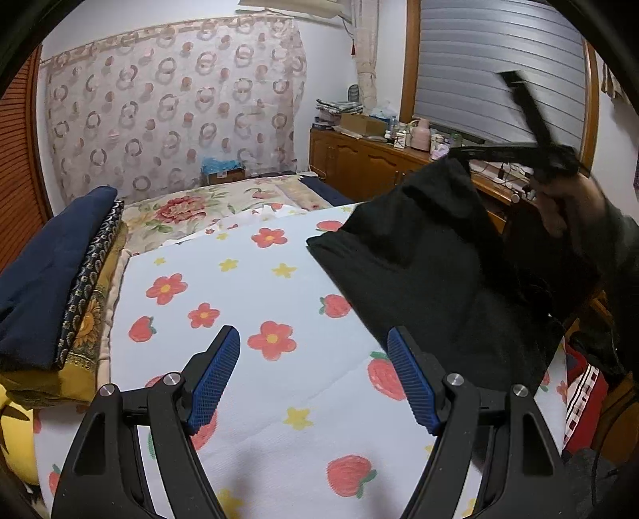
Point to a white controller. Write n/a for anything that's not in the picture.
n/a
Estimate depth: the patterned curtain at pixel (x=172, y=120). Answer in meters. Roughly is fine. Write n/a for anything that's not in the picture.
about 1.4 meters
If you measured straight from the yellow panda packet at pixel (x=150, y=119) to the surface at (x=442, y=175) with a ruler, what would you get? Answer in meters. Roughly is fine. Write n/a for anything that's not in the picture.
n/a
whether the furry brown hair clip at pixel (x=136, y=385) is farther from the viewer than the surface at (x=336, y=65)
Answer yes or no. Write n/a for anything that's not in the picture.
n/a
